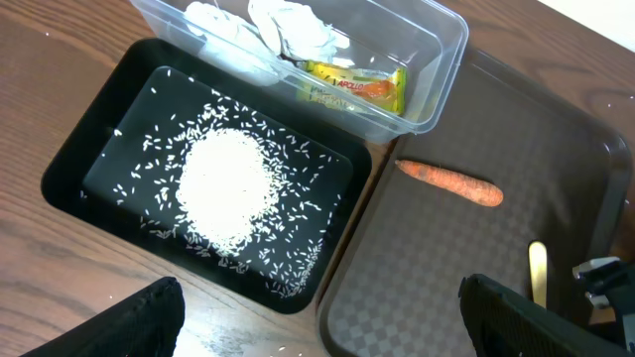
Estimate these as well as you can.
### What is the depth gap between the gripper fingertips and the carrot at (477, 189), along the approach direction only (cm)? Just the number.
26.6

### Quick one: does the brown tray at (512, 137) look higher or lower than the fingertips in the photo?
higher

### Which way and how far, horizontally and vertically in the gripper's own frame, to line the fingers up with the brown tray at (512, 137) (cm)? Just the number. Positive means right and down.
[25.0, 6.2]

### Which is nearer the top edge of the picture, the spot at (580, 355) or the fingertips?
the fingertips

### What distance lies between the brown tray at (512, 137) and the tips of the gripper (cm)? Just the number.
41.7

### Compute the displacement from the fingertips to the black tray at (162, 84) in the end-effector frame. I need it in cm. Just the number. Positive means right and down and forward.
[-17.3, -1.0, 29.0]

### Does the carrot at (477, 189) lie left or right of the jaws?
right

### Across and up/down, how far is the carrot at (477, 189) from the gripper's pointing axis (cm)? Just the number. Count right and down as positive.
[18.7, 10.7]

